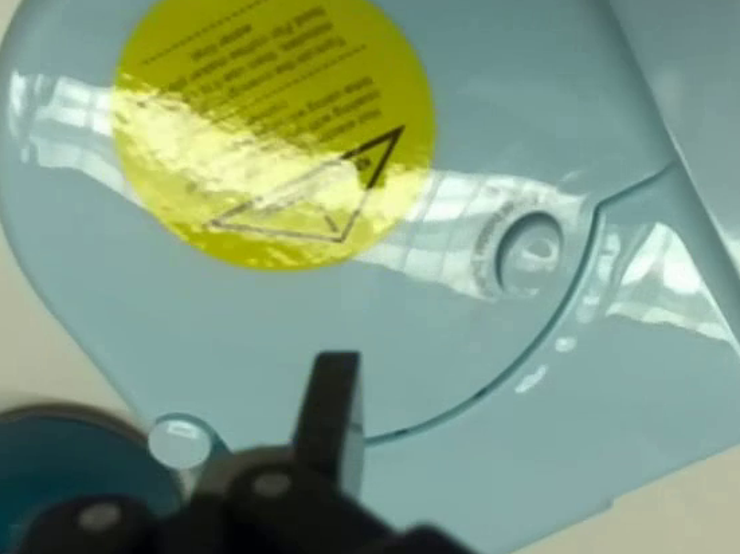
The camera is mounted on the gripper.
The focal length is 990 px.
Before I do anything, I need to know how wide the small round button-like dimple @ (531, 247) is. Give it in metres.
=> ~0.014 metres
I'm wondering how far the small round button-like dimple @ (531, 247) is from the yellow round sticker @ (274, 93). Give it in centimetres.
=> ~6.3 centimetres
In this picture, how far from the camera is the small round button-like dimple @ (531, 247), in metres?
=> ~0.212 metres
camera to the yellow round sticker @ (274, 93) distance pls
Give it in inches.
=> ~7.7 inches
